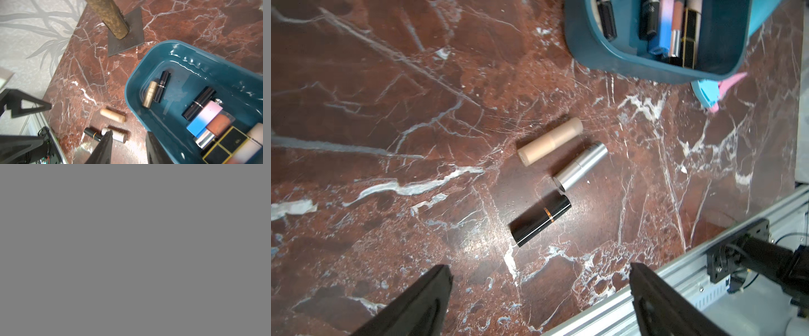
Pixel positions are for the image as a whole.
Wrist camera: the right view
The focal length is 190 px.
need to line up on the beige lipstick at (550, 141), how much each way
13 mm to the right and 15 mm up
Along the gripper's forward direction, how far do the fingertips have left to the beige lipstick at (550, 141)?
144 mm
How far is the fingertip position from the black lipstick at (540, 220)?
127 mm
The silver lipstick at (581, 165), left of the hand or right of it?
Right
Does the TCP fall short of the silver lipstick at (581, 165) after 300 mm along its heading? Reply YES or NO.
NO
